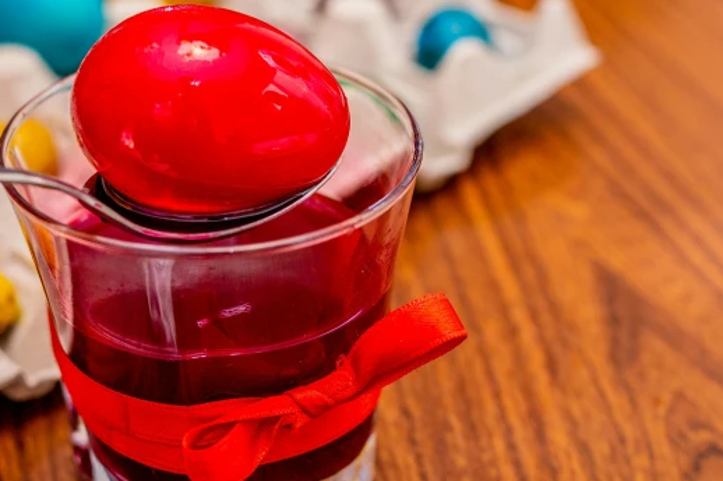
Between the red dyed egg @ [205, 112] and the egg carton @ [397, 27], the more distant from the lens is the egg carton.
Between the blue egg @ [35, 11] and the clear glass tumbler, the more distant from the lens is the blue egg.
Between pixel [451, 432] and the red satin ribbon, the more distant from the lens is pixel [451, 432].
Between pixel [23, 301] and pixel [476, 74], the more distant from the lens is pixel [476, 74].
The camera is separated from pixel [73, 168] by three hundred sixty-four millimetres.
